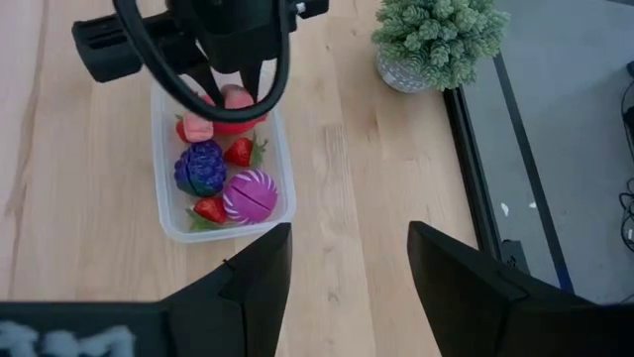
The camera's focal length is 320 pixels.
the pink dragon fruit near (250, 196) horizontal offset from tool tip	Left 7.6 cm
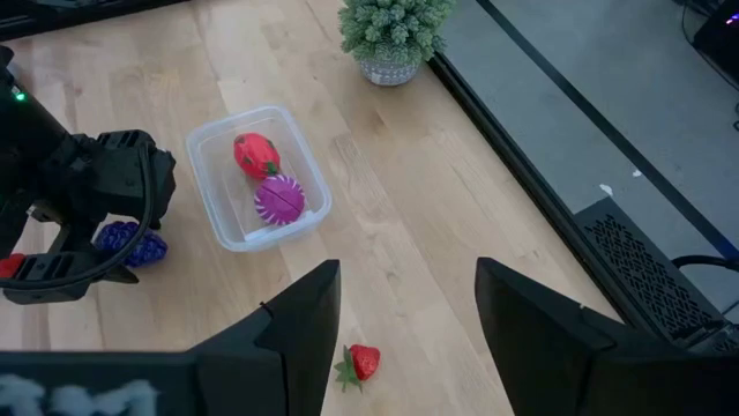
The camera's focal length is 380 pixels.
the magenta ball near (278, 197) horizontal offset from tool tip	Left 10.8 cm
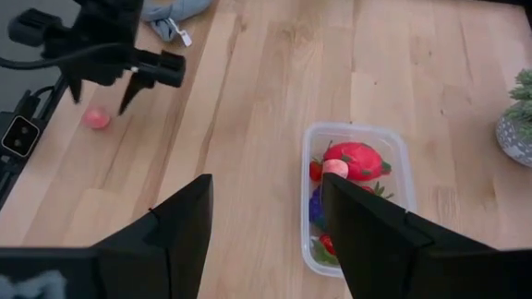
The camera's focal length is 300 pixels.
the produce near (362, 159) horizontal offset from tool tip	Right 13.4 cm
